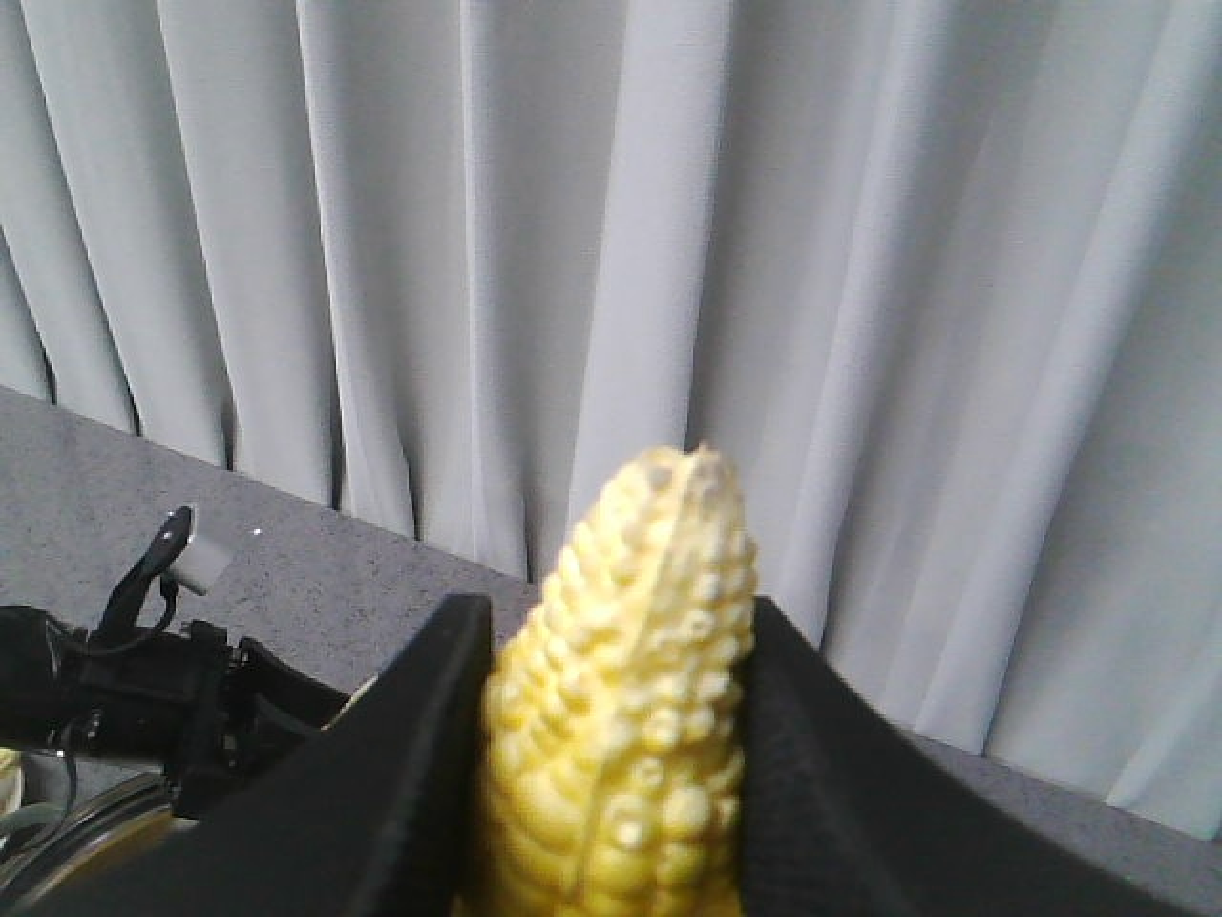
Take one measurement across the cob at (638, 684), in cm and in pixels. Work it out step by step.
Actual size ~ 2.5 cm
Edges: (490, 677), (740, 689)
Size in pixels = sqrt((740 - 490)**2 + (689 - 677)**2) = 250 px
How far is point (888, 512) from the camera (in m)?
0.67
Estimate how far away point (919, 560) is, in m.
0.68
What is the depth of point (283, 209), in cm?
73.4
